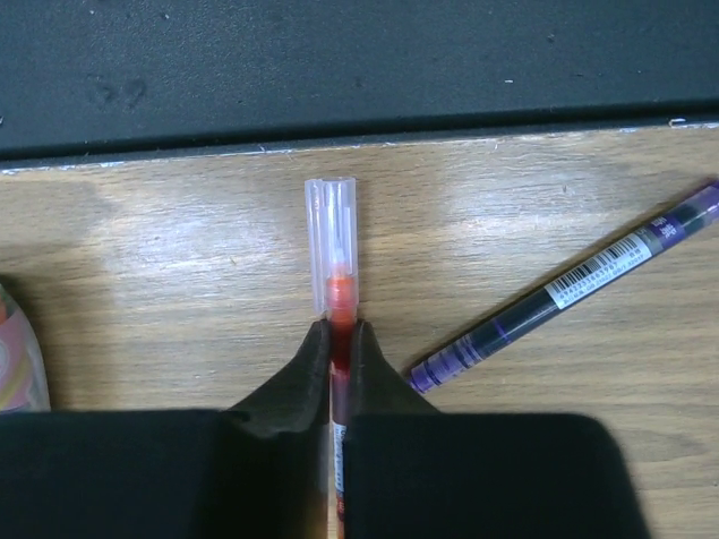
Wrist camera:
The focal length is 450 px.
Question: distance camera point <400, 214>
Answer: about 13.8 cm

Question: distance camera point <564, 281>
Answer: about 13.3 cm

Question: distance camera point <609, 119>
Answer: about 12.6 cm

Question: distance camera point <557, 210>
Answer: about 13.3 cm

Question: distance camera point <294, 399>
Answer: about 8.4 cm

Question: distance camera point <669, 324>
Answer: about 14.0 cm

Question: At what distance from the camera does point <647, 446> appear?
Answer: about 15.4 cm

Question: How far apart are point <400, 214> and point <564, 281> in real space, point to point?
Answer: about 5.3 cm

